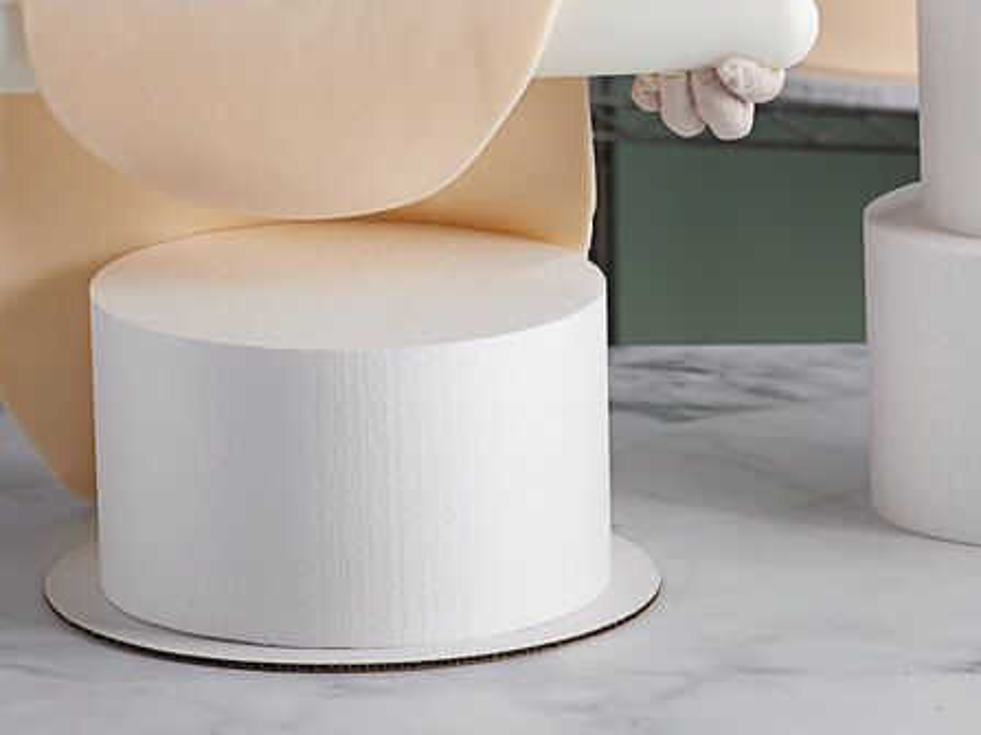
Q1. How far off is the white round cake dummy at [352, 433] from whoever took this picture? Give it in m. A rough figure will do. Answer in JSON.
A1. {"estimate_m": 1.63}

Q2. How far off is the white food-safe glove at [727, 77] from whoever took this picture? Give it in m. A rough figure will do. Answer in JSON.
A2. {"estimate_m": 1.68}

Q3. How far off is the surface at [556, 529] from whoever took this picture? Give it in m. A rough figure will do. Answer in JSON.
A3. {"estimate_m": 1.67}

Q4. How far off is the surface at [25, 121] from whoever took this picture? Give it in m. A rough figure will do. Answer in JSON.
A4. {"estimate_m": 1.74}

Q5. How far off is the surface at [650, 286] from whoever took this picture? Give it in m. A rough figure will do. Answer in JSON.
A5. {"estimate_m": 3.47}

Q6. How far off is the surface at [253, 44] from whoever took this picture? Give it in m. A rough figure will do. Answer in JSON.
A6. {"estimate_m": 1.66}

